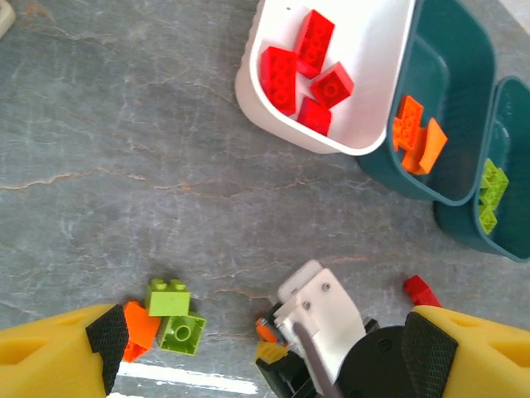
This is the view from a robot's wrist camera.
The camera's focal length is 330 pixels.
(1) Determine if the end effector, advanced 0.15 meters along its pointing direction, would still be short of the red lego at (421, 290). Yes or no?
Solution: yes
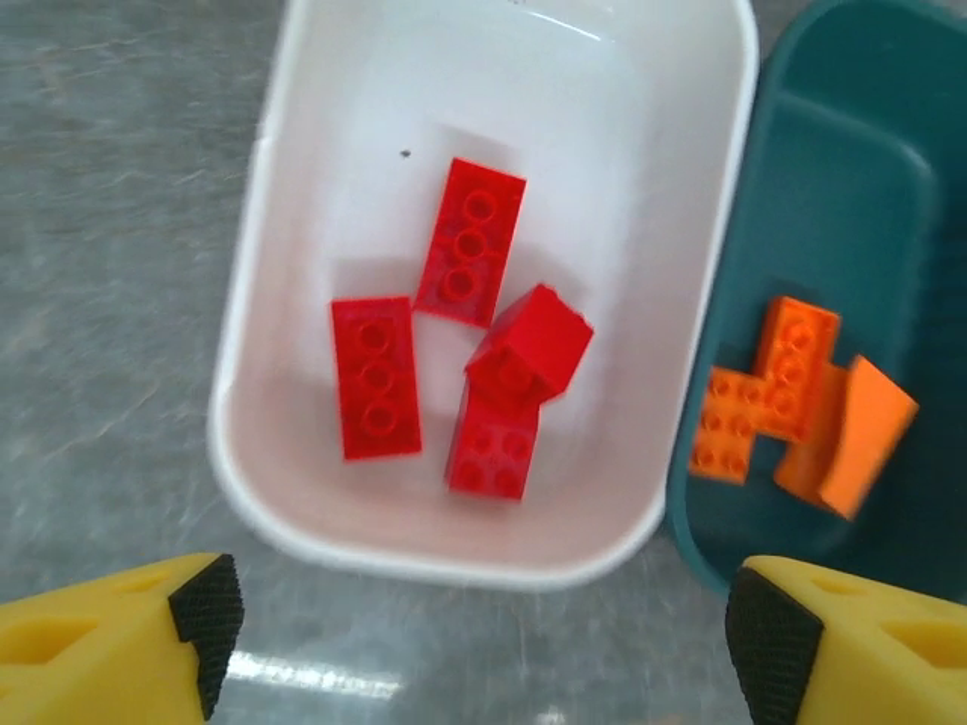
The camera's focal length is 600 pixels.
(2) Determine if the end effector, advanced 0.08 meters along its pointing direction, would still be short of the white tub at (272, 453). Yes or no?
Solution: yes
